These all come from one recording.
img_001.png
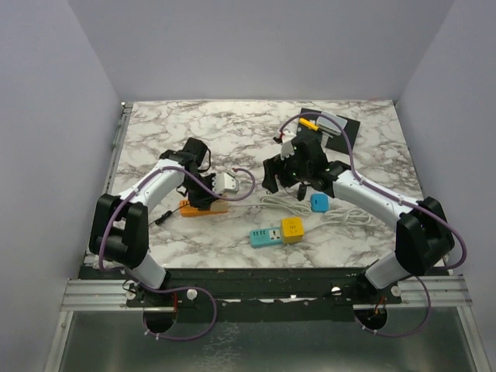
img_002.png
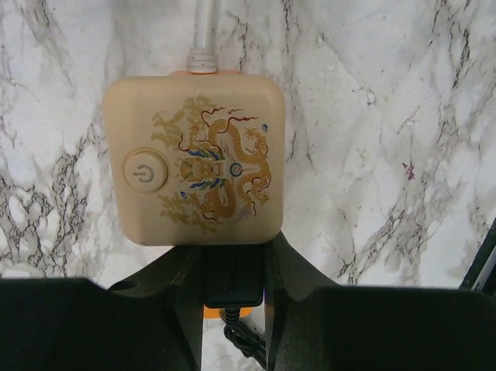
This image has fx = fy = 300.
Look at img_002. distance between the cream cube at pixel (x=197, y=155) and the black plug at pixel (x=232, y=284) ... 5.9 cm
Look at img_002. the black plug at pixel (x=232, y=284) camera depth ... 12.3 cm
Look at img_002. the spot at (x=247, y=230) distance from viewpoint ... 10.4 cm
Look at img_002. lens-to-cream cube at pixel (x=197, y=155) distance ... 9.4 cm
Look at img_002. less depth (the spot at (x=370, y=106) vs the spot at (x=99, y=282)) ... the spot at (x=370, y=106)
